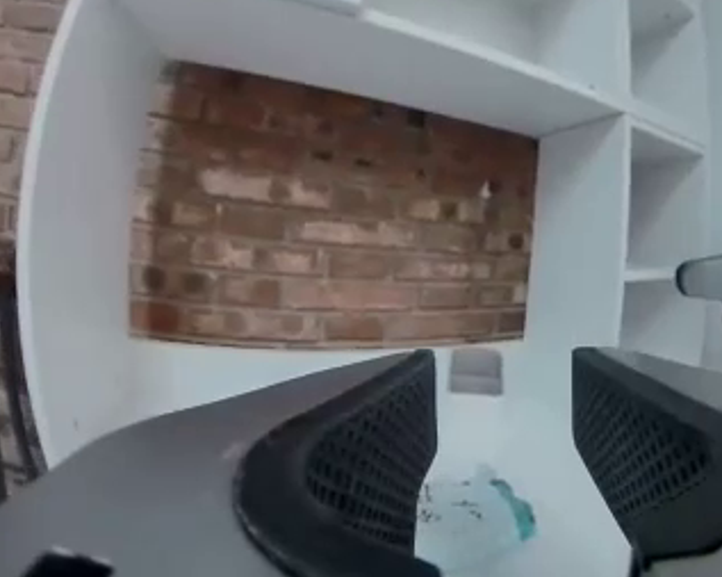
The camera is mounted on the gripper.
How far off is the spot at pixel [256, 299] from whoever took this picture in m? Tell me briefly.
Somewhere near 0.656 m.
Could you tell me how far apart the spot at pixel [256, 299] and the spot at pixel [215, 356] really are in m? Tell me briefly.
approx 0.122 m
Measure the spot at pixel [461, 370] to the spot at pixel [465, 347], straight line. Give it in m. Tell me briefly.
Roughly 0.071 m in a straight line.
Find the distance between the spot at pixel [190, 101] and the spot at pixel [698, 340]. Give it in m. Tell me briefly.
Close to 1.045 m.
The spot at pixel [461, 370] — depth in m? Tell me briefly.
Looks like 0.576 m.
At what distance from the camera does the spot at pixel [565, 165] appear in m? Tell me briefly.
0.505 m.
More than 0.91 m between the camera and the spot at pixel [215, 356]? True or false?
false
